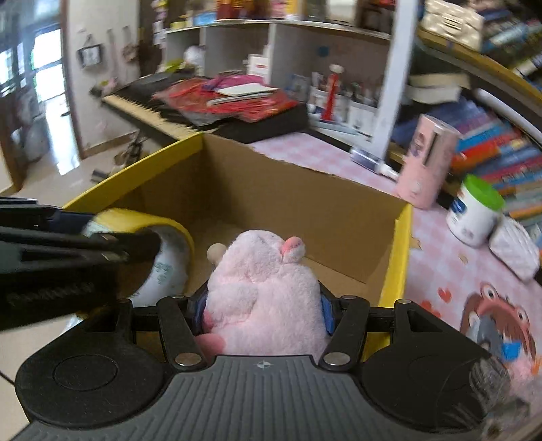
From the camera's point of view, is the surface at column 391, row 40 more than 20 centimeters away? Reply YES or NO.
YES
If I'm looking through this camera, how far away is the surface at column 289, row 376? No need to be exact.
roughly 5 centimeters
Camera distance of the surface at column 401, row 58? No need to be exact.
roughly 36 centimeters
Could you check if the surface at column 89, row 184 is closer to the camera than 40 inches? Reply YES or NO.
NO
